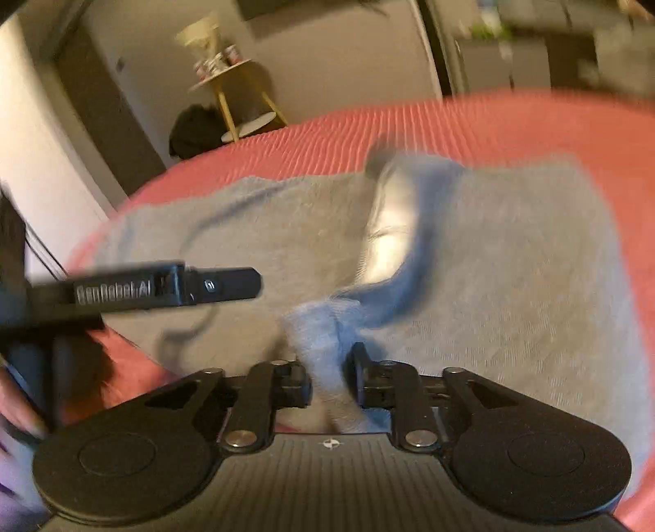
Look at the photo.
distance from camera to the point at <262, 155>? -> 0.50m
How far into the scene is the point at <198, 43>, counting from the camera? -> 1.27m
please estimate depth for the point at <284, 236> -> 0.30m
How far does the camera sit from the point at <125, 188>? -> 2.51m
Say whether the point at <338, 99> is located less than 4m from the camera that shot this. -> yes
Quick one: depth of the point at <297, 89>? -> 1.70m
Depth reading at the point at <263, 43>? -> 1.48m
